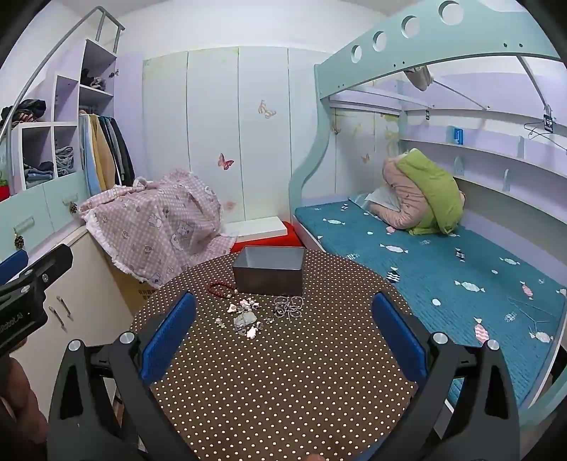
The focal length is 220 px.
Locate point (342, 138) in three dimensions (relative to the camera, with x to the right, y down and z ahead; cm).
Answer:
(49.6, -78.6, 168.4)

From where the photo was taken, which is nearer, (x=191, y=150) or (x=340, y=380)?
(x=340, y=380)

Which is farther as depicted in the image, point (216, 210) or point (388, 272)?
point (216, 210)

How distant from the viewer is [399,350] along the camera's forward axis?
74 millimetres

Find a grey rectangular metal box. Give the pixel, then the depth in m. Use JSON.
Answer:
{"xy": [269, 271], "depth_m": 0.417}

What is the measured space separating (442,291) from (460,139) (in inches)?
46.76

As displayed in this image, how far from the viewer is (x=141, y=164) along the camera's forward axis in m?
1.327

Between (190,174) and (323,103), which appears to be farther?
(323,103)

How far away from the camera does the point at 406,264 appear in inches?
38.12

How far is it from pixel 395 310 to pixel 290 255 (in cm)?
38.1

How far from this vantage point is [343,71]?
1.058 meters

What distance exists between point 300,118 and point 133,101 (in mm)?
1319

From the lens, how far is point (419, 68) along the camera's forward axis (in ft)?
2.026

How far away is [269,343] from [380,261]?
33.66 inches

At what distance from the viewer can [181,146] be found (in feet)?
4.667

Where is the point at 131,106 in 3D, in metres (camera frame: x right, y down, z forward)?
(-1.118, -0.918, 1.122)

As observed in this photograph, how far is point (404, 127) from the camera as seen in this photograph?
67.23 inches

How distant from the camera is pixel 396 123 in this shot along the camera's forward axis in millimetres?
1729
